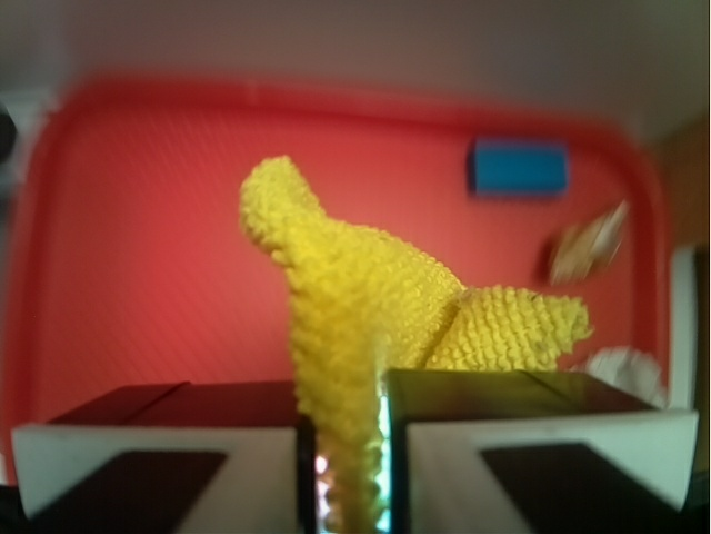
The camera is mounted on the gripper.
Find out if the point at (83, 85) is farther than 520 millimetres from the camera
Answer yes or no.
No
Tell me how far into the scene the point at (122, 376) sits, measured from the camera.
I'd estimate 205 millimetres.
Where along the depth axis is the point at (494, 124), counting from the camera?
It's 230 millimetres away.
At what distance from the camera does the point at (149, 146) appear?
219 millimetres from the camera.
Estimate how far from the lens the point at (404, 47) is.
I'd say 231 millimetres.
Under 120 millimetres from the camera, the point at (539, 151)? Answer yes or no.
No
Camera distance of the point at (21, 125)?
I'd say 219 millimetres.
